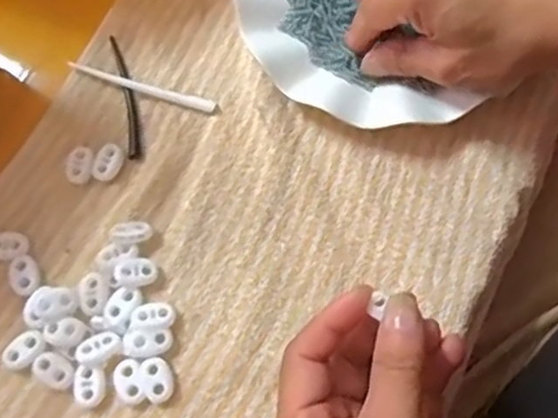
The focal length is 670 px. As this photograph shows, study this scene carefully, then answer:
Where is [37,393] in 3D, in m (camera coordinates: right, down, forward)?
(-0.122, 0.094, 0.367)

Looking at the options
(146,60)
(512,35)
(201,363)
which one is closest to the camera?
(512,35)

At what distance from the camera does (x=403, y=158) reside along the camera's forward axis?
1.264 feet

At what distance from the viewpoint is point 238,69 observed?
1.361ft

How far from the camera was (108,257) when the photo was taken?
37.7 cm

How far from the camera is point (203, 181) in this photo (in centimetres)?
39.2

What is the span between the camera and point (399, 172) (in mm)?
383

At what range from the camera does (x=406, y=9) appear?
328 millimetres

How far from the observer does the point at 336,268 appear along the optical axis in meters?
0.37

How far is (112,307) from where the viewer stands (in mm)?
369

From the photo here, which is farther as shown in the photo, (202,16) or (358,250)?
(202,16)

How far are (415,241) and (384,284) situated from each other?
2.9 centimetres

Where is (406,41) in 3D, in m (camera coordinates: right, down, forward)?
(0.071, -0.093, 0.364)

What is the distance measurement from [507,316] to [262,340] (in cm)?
18.8

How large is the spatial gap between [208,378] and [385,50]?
20.2 cm

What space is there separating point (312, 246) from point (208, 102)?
0.11 m

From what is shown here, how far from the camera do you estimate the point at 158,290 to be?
1.227ft

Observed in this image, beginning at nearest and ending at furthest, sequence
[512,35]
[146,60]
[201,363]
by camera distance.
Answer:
[512,35], [201,363], [146,60]

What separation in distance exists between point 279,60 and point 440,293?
0.16m

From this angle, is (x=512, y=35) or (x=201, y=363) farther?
(x=201, y=363)

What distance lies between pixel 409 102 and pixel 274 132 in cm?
8.0

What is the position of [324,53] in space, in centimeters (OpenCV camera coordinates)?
(2.8, -9.5, 40.2)
